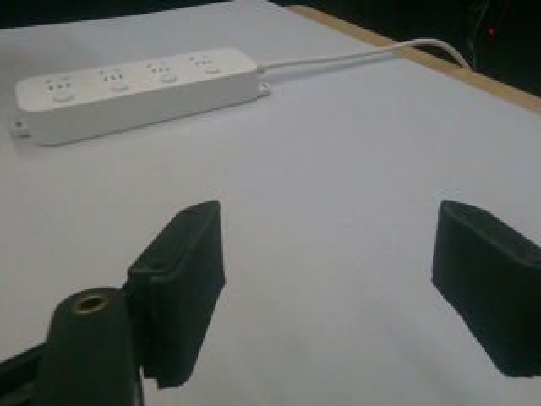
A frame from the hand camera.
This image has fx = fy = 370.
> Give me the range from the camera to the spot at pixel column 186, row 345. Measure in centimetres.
7.5
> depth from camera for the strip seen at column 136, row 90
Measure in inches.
12.4
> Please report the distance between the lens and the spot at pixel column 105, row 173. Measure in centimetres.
27.7
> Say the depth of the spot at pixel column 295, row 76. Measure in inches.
16.4
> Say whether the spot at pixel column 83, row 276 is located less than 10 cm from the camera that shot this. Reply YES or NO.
NO
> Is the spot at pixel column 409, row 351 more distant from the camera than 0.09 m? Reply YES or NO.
YES
